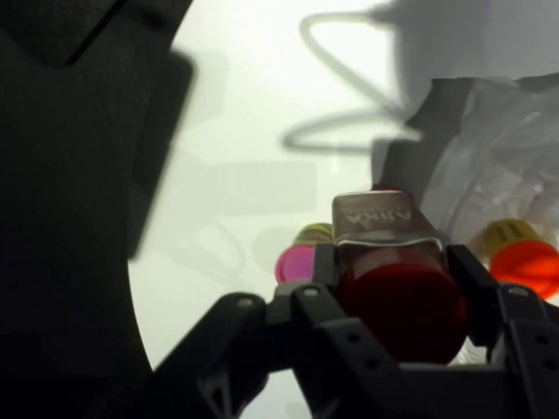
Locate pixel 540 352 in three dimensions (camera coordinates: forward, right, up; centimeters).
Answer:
(8.8, 5.6, -3.1)

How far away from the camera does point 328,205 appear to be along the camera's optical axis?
1.208 feet

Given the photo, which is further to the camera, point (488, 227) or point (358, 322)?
point (488, 227)

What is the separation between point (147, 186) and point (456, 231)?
26.9 centimetres

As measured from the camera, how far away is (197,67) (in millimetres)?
338

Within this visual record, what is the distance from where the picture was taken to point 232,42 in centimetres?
32.4

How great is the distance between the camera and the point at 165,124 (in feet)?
1.20

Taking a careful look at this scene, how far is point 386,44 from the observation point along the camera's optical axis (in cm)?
30.0

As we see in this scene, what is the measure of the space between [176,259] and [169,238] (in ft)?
0.08

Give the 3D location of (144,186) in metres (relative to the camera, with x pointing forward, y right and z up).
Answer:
(0.400, -0.122, 0.021)

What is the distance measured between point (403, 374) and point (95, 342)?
1658mm

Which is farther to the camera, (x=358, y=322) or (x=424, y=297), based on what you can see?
(x=424, y=297)

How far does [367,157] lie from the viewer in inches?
13.43

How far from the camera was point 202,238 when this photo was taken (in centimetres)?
41.3

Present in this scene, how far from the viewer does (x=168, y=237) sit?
42.2cm

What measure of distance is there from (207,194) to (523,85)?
26.7 cm

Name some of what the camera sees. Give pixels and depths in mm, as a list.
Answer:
- red-capped btl (382,217): 165 mm
